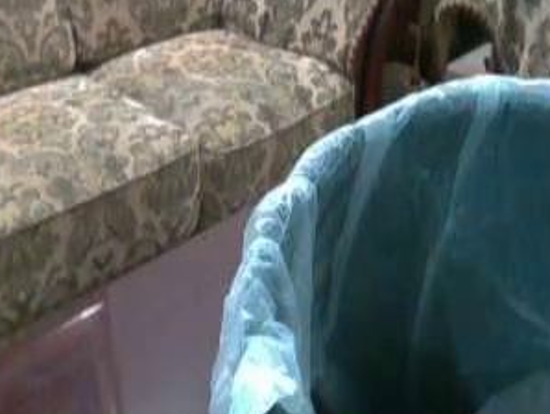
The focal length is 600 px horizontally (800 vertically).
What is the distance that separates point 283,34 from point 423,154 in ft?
5.392

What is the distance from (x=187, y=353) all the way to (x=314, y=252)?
55.9 cm

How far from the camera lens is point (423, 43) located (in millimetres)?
1879

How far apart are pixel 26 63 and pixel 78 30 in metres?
0.183

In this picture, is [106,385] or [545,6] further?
[545,6]

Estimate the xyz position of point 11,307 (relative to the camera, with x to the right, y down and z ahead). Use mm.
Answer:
(-531, 150, 1143)

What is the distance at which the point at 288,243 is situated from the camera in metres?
0.236

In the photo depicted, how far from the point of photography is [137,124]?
1.423m

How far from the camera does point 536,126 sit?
0.269m

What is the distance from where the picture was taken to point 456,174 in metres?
0.276

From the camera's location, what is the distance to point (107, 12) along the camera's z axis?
5.878 feet

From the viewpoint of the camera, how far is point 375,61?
1.779 metres

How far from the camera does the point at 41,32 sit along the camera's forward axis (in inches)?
65.75

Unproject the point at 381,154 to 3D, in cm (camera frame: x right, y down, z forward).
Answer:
(4.4, -1.7, 26.7)

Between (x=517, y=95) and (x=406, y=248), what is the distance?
0.066m

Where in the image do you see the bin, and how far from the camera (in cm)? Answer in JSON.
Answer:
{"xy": [523, 289], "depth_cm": 28.8}

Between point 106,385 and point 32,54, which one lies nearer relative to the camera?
point 106,385

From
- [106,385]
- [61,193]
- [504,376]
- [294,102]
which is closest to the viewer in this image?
[504,376]
